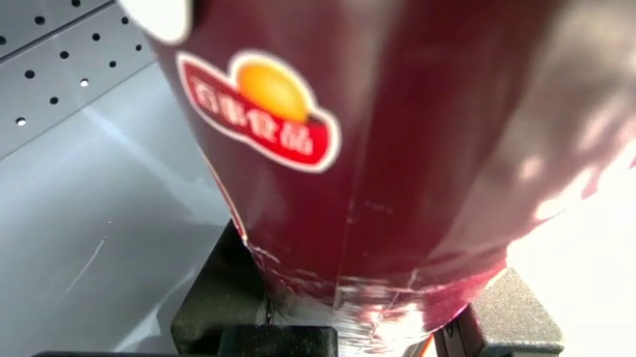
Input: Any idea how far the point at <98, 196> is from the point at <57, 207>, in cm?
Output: 2.2
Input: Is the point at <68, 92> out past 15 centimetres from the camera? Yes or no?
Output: yes
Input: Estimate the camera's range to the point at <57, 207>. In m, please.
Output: 0.201
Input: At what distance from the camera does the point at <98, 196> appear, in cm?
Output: 20.6
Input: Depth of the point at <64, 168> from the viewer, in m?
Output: 0.212
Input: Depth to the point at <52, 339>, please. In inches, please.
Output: 6.7
